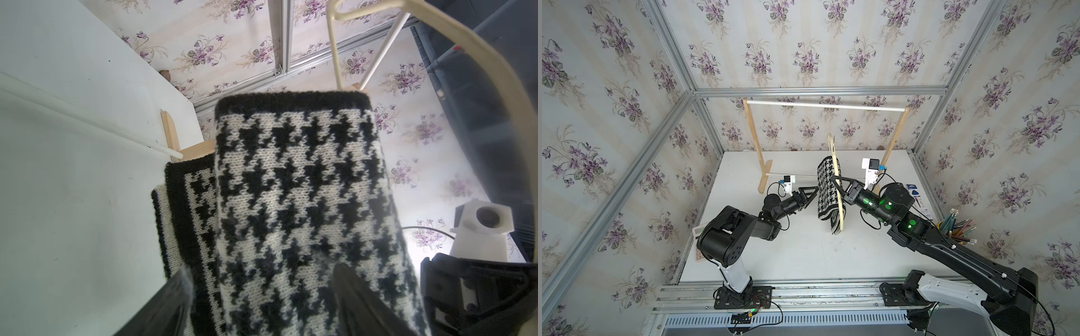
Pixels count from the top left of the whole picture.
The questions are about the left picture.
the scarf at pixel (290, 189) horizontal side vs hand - Right
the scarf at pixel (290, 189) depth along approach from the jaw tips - 3cm
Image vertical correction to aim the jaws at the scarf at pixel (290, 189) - Up
